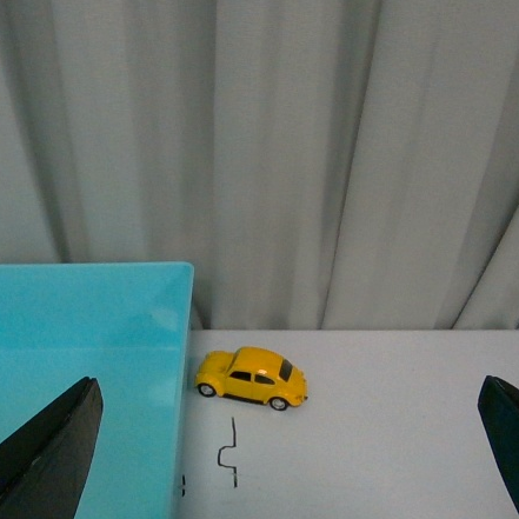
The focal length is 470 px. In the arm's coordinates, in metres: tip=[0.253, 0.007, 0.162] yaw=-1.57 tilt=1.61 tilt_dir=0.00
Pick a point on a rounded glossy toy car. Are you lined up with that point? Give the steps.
Rounded glossy toy car: at (253, 374)
Spot straight below the gripper: below the image
Offset right in the image: about 0.007 m
Offset up in the image: about 0.258 m
Image right, in the arm's axes = (cos(yaw), sin(yaw)) = (cos(-1.57), sin(-1.57)) = (0.001, -1.000)
Image up, in the arm's axes = (-sin(yaw), cos(yaw)) = (1.000, 0.001)
Move = offset right * image right + offset up * image up = 0.007 * (0.001, -1.000) + 0.258 * (1.000, 0.001) = (0.258, -0.007) m
Goal = tip + move = (0.253, 0.007) + (0.258, -0.007) = (0.511, 0.000) m
Length of the move = sqrt(0.258^2 + (-0.007)^2) = 0.258 m
Lined up (within 0.02 m)? 0.258 >= 0.02, so no
